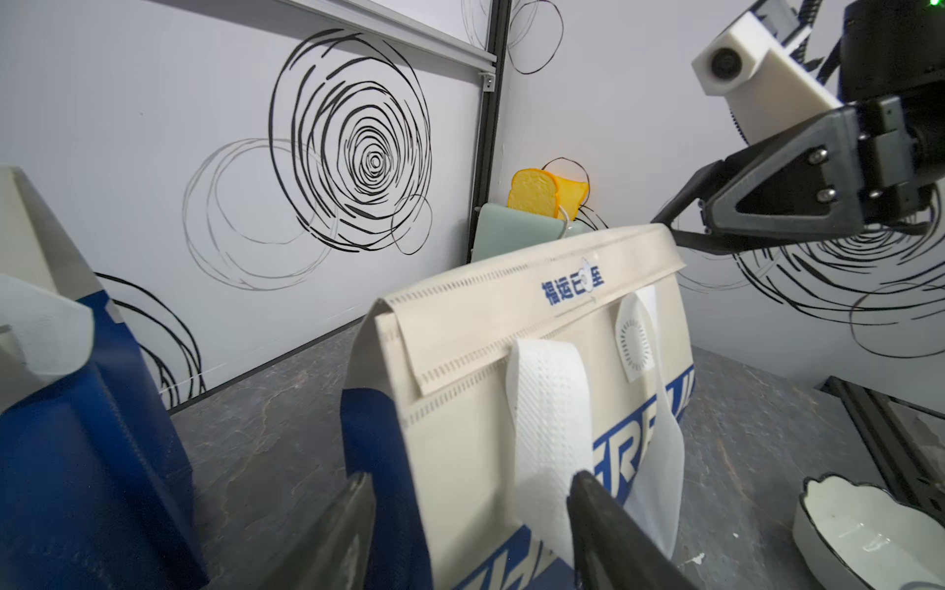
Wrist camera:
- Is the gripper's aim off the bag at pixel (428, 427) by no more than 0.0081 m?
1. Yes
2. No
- 2. No
